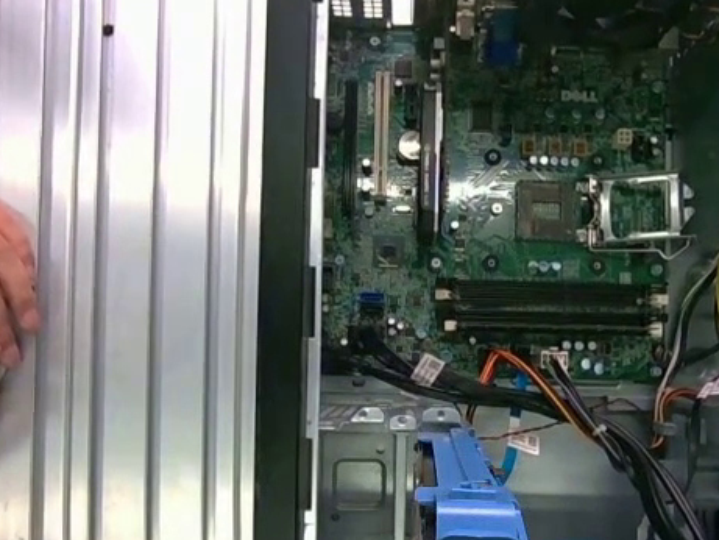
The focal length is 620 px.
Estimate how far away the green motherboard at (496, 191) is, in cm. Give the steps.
Physical size ≈ 20.9 cm
Edge pixels: (488, 347), (504, 54)
Size in the image = √((504 - 488)² + (347 - 54)²) = 293 px
Distance = focal length · physical size / size in the image = 620 · 20.9 / 293 = 44.2 cm
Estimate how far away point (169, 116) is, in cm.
44.9
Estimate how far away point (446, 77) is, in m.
0.434
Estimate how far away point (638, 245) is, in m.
0.441
